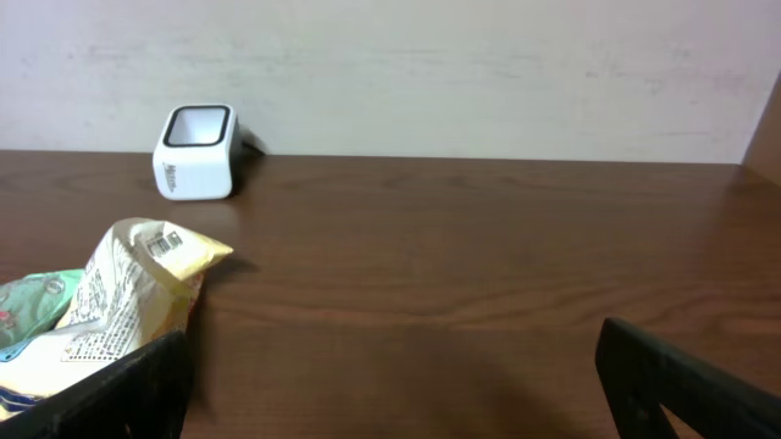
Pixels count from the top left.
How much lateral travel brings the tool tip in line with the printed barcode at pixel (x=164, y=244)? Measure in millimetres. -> left: 180 mm
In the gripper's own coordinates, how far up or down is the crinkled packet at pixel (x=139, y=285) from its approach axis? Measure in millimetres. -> down: 73 mm
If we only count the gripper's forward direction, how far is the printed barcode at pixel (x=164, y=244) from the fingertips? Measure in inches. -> 8.1 in
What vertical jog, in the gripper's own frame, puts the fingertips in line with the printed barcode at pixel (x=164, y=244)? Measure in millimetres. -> down: 80 mm
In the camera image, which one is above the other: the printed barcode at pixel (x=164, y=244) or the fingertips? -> the printed barcode at pixel (x=164, y=244)
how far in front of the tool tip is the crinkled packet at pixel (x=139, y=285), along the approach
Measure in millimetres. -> 138 mm
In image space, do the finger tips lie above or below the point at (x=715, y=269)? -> below
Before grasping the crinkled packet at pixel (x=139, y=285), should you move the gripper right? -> no
